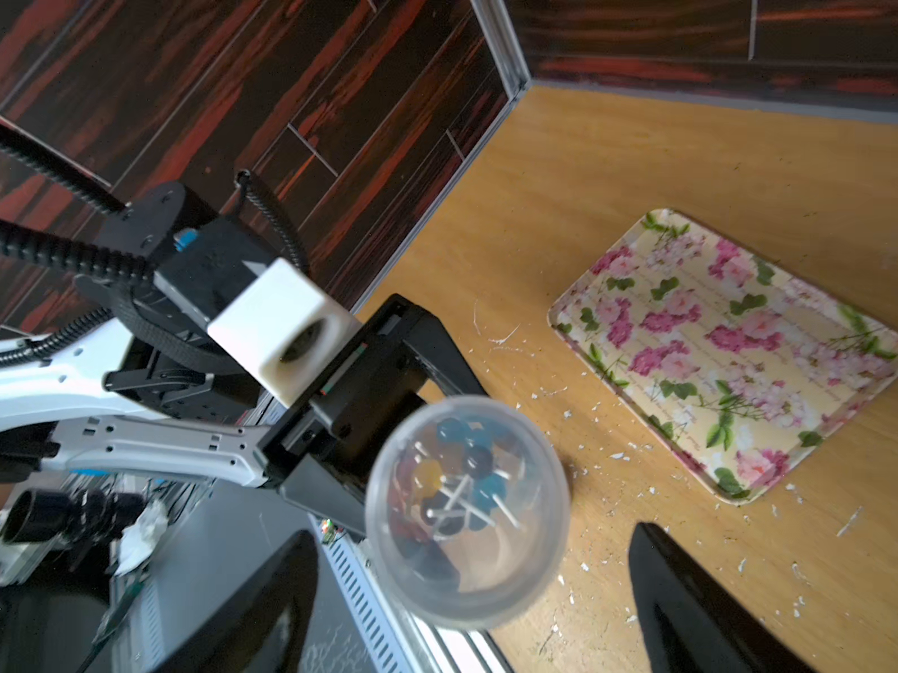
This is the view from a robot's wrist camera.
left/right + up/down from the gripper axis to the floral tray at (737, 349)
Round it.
right 29 centimetres / down 11 centimetres

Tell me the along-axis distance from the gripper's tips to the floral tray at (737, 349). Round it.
30 centimetres

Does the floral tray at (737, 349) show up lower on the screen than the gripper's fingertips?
no

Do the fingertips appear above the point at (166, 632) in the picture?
yes

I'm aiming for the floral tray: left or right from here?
right

